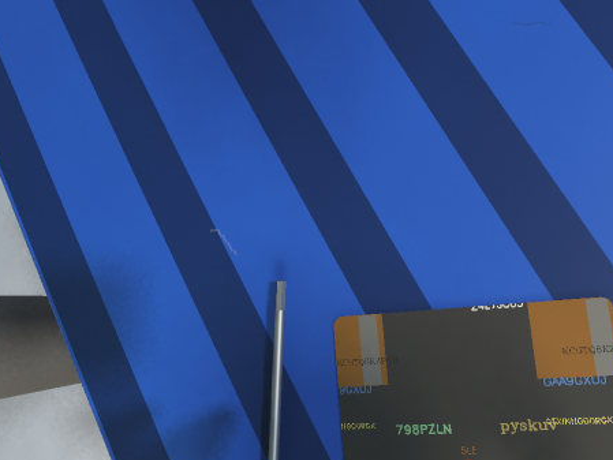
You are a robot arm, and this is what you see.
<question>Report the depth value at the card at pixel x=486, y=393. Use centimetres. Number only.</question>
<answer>17.6</answer>
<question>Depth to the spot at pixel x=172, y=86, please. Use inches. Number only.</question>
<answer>8.8</answer>
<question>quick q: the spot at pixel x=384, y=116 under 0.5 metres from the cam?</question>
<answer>yes</answer>
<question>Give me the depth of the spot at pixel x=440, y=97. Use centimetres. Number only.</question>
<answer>19.2</answer>
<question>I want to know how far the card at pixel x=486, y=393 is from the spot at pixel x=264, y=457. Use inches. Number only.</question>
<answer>3.0</answer>
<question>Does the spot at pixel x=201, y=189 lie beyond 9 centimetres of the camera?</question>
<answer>yes</answer>
